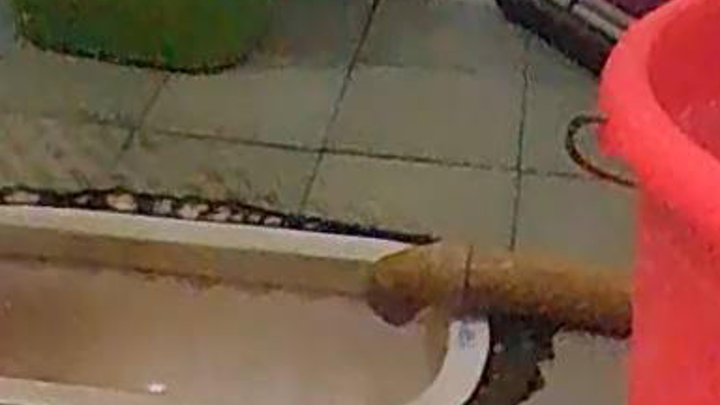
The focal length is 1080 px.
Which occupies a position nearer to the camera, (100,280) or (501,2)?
(100,280)

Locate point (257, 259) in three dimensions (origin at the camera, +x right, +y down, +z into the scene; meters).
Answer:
(-0.096, 0.054, 1.013)

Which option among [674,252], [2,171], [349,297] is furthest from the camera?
[2,171]

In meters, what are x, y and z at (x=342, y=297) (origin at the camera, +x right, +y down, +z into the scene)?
(-0.017, 0.088, 1.013)

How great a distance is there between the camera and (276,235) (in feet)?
3.317

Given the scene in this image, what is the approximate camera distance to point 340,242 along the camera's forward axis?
1.009 metres

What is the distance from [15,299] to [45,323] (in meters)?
0.039

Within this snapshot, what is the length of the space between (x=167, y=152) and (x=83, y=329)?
0.195m

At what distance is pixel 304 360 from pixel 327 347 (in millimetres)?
30

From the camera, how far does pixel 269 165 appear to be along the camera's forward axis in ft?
3.493

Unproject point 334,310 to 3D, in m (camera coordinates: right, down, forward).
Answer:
(-0.024, 0.101, 1.018)

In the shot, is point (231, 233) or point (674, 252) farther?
point (231, 233)

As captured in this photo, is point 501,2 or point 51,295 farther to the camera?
point 501,2

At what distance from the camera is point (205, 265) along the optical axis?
1028mm

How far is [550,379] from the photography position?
818 mm

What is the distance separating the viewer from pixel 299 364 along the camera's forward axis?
1046 millimetres

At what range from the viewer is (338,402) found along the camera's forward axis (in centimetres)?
103.5

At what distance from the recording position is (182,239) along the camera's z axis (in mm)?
1018

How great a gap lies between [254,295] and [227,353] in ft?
0.244

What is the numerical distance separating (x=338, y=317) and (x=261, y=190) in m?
0.159

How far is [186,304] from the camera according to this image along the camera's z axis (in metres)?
1.048

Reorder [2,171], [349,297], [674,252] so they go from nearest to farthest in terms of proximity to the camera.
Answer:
[674,252]
[349,297]
[2,171]
